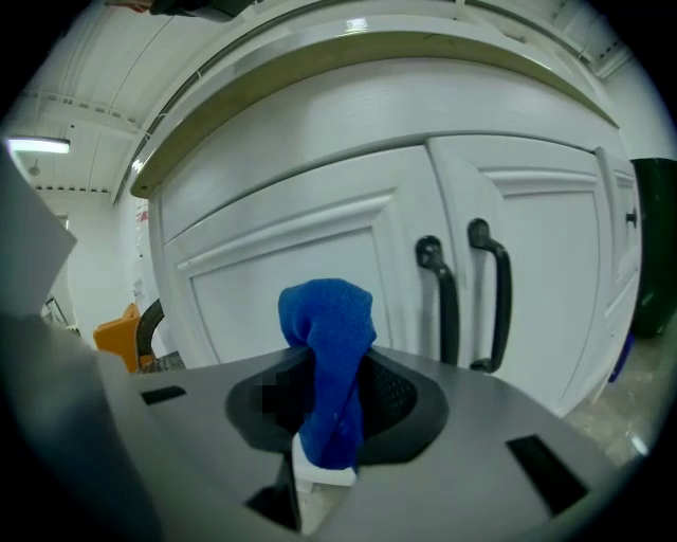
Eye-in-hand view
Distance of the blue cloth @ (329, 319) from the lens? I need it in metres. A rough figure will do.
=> 0.09 m
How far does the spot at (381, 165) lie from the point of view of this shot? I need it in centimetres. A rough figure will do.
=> 9 cm
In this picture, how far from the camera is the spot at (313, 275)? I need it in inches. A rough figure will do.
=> 4 in
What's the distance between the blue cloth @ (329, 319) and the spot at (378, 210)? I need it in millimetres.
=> 74 mm
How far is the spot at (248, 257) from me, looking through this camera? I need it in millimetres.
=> 119 mm
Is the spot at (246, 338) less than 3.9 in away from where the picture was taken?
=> no
